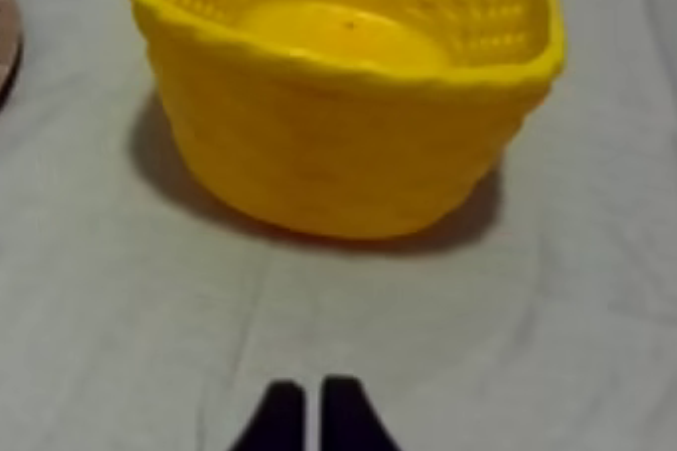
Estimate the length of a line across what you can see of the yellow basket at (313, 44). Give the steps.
Real size ≈ 16.2 cm
Edges: (149, 44), (562, 44)
Apparent size = 562 - 149 = 413 px
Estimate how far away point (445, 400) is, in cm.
30.1
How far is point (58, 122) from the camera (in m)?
0.376
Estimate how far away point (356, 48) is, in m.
0.450
